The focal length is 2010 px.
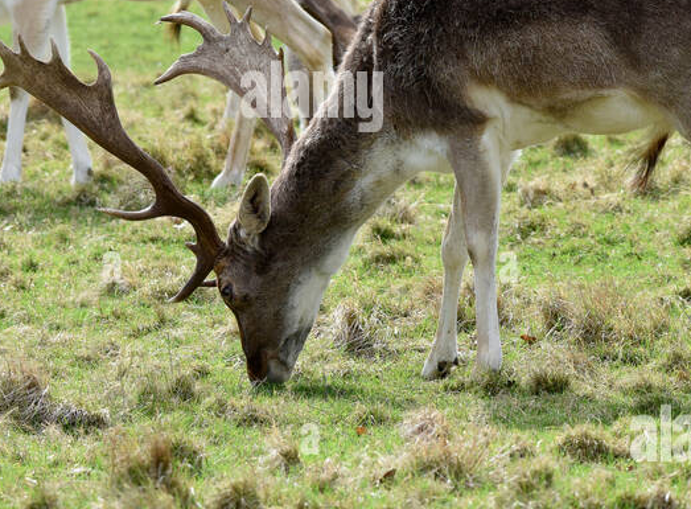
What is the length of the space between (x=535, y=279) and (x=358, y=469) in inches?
101

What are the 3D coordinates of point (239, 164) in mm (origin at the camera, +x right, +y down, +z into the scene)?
(-561, -477, 10653)

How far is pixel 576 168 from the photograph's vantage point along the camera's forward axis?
10.8m

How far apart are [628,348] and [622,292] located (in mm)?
596

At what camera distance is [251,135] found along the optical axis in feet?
34.9

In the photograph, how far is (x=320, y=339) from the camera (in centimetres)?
842

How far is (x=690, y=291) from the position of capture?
8802mm

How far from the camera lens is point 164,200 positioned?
25.2ft

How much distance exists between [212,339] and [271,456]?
5.28 ft

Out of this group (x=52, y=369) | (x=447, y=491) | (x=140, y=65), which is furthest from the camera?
(x=140, y=65)

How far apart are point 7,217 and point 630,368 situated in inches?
152

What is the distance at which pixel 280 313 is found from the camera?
25.3ft

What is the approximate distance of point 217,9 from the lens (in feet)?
35.3

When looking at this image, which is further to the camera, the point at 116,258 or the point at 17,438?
the point at 116,258

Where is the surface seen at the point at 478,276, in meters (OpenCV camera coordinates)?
(0.51, 0.08, 7.70)

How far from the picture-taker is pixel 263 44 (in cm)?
845

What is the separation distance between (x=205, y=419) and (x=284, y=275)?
0.64m

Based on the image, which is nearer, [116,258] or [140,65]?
[116,258]

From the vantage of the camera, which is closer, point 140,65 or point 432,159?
point 432,159

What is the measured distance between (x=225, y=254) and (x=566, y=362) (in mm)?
1394

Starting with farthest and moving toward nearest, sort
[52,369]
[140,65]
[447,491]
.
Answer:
[140,65] → [52,369] → [447,491]

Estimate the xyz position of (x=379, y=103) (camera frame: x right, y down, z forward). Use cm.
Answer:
(13, -57, 761)

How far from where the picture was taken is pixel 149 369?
7.98 m
